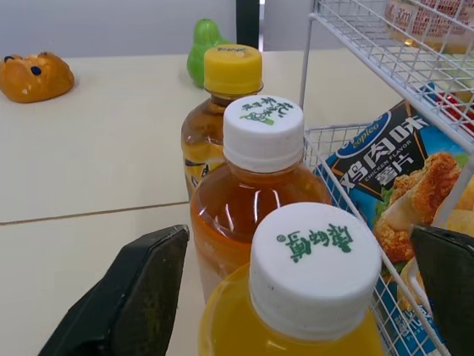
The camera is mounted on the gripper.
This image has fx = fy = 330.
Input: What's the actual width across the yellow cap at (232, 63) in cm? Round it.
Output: around 3 cm
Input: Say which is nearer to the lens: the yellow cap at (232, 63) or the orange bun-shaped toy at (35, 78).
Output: the yellow cap
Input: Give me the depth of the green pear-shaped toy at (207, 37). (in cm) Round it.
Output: around 46 cm
